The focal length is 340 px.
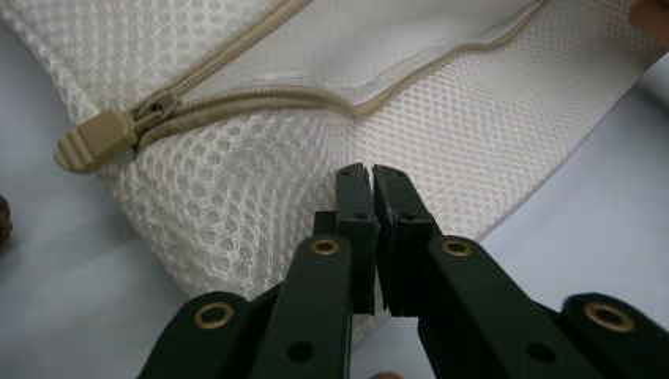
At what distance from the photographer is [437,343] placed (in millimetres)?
66

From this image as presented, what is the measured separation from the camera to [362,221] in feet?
0.24

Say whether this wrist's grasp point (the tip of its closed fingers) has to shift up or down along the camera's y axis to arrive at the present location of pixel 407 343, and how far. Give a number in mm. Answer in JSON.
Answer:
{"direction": "down", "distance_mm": 35}

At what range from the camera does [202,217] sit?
74mm

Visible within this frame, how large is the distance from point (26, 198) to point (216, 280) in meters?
0.06

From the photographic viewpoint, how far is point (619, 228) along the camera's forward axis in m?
0.14

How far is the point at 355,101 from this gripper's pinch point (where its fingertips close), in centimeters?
3.8

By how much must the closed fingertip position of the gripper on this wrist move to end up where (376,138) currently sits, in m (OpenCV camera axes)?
(0.004, -0.025, 0.002)

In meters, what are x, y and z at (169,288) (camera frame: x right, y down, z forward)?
(-0.043, 0.025, 0.088)

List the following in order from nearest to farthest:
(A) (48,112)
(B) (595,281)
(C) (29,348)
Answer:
(C) (29,348) → (A) (48,112) → (B) (595,281)

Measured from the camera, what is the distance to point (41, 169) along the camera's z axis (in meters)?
0.09

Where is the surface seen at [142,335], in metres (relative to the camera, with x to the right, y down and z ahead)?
(-0.046, 0.035, 0.081)

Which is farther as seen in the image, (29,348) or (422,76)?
(422,76)

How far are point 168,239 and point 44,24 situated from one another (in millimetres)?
72

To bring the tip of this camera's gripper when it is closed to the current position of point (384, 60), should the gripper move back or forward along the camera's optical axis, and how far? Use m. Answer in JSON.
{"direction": "forward", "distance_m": 0.030}

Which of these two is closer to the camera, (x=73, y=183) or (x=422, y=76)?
(x=73, y=183)

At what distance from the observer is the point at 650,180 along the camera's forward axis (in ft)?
0.53

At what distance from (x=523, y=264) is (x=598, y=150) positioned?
0.09 metres

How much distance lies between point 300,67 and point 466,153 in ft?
0.22

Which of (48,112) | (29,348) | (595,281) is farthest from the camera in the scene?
(595,281)

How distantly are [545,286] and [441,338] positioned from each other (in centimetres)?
7.5

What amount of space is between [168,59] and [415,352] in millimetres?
107

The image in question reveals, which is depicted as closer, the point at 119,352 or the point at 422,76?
the point at 119,352

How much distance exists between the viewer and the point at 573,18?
0.623ft

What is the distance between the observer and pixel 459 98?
14.0 cm

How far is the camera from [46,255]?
3.31 inches

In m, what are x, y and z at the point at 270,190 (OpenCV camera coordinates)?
(-0.016, 0.000, 0.084)
